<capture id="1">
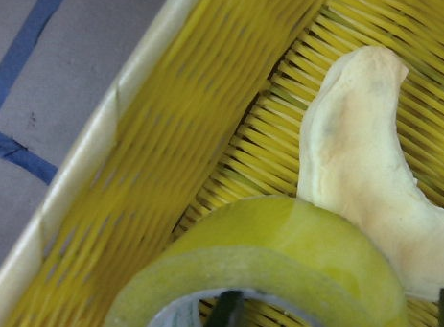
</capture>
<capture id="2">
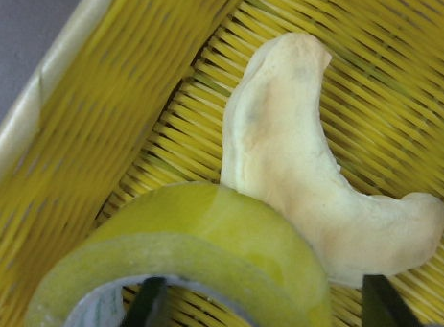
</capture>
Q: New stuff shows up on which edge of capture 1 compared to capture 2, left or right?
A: left
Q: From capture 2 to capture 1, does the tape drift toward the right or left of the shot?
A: right
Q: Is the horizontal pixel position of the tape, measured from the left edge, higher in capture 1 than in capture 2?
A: yes
